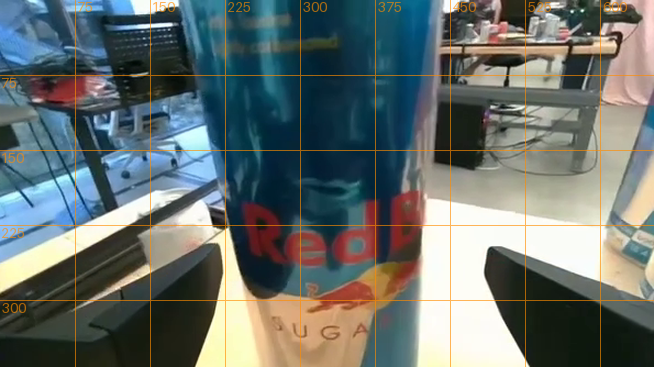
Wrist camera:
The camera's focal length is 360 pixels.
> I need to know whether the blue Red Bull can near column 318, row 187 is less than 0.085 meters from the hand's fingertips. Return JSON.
{"answer": true}
